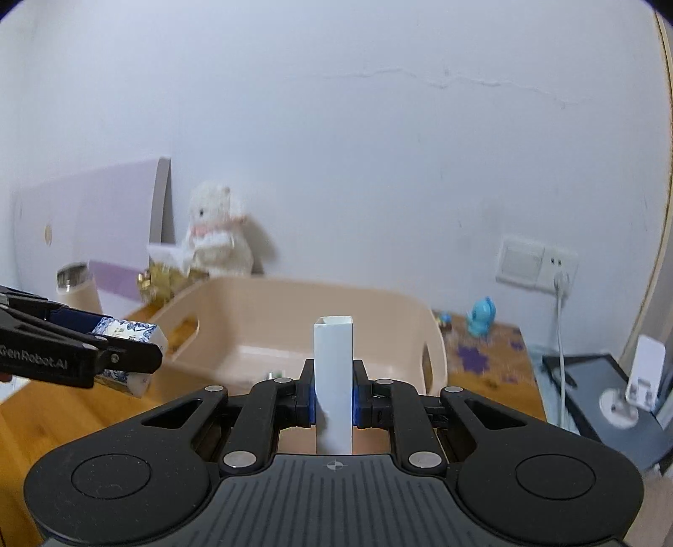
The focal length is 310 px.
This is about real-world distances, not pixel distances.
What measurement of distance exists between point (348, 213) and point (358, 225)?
0.032 metres

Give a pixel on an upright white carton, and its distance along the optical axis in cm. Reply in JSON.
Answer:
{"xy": [334, 370], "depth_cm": 10.6}

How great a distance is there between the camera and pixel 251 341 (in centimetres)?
45.9

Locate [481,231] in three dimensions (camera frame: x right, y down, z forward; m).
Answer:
(0.279, -0.120, 0.538)

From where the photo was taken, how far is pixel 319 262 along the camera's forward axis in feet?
2.207

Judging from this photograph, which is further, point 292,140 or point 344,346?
point 292,140

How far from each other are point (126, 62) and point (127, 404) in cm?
97.6

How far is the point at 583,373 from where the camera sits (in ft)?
1.515

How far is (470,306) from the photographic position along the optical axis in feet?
1.967

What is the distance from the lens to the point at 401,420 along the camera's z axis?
7.4cm

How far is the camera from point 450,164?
51.0cm

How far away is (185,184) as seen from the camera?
0.704 m

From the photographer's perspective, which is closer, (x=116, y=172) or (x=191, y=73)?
(x=191, y=73)

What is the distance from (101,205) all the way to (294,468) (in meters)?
1.032

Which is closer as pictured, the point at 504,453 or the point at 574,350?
the point at 504,453

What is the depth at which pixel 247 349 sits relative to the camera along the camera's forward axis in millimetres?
459

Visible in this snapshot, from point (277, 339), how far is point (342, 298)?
0.117m

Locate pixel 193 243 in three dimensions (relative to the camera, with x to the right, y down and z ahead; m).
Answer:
(-0.286, -0.105, 0.592)
